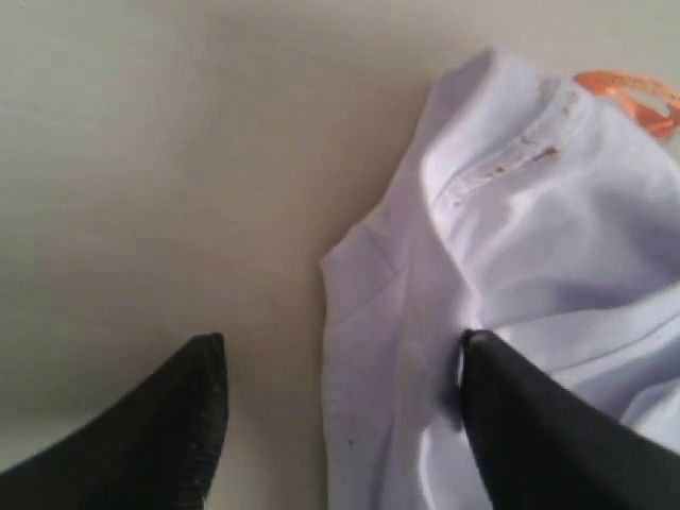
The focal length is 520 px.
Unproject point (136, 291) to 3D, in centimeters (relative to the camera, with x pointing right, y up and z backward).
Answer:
(-5.0, -1.5, -13.0)

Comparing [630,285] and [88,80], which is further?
[630,285]

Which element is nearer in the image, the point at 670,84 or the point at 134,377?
the point at 134,377

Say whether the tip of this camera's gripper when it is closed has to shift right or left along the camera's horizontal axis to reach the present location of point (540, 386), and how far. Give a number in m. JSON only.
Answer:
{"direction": "right", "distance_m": 0.033}

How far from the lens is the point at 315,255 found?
0.150m

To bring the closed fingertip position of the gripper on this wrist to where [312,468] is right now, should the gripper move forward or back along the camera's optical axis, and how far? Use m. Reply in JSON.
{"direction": "forward", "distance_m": 0.027}

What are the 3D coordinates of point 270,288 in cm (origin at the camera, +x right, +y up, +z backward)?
(-1.9, -1.6, -14.4)

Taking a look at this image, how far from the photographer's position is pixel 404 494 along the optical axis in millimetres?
131

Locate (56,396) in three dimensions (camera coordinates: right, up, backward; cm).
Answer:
(-6.5, -3.8, -12.2)

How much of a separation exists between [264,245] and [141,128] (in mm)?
43

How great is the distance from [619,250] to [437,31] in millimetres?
88

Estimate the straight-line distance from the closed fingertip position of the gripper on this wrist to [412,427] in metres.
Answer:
0.025

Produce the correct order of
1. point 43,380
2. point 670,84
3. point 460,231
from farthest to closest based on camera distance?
point 670,84 → point 460,231 → point 43,380

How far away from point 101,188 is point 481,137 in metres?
0.097

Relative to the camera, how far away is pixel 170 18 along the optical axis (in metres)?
0.136

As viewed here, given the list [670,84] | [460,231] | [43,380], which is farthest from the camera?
[670,84]

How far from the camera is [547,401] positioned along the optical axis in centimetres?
8.5

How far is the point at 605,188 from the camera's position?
0.497 ft

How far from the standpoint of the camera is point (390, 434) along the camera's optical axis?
0.135 meters

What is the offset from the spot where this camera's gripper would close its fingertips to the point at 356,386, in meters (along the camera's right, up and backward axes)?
(0.003, -0.009, -0.019)

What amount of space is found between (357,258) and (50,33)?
0.093m

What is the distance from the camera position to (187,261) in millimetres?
135

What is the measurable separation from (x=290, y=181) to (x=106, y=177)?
0.154 feet

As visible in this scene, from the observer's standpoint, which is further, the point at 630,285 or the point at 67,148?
the point at 630,285

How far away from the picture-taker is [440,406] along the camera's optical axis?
12.4cm

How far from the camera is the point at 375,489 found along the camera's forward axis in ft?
0.443

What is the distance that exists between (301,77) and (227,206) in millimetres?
43
